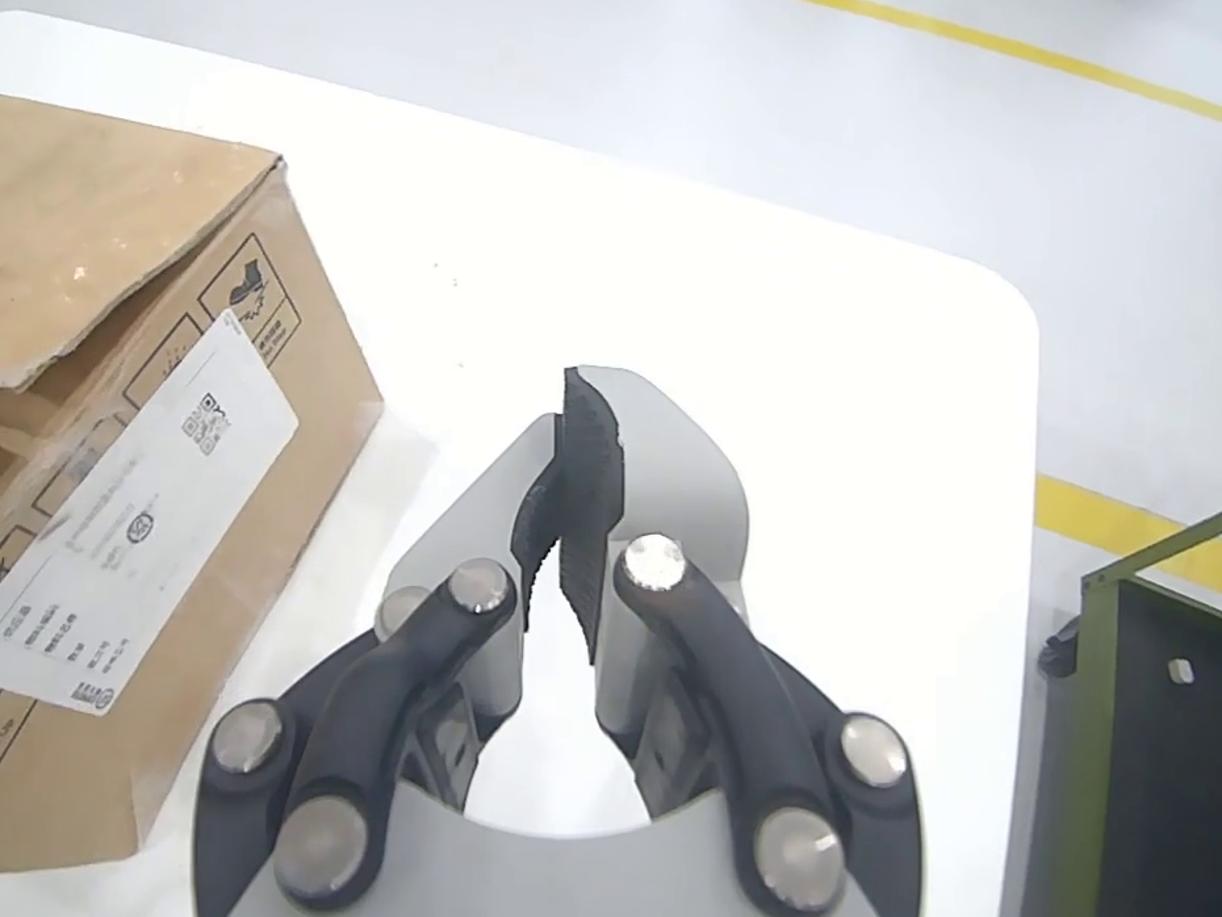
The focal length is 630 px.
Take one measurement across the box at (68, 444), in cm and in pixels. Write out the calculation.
Physical size ≈ 27.1 cm
Opposite edges: (68, 111), (68, 863)
Size in the image = 863 - 111 = 752 px
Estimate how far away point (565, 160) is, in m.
0.47
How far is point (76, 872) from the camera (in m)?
0.25
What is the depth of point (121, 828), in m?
0.24
